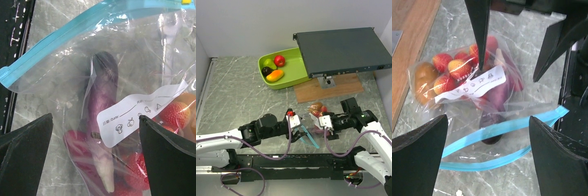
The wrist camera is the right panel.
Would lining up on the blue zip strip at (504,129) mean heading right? yes
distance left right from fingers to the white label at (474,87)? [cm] Approximately 2.9 centimeters left.
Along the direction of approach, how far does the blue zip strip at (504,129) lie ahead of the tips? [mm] The blue zip strip at (504,129) is 16 millimeters ahead.
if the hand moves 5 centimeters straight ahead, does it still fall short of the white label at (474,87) yes
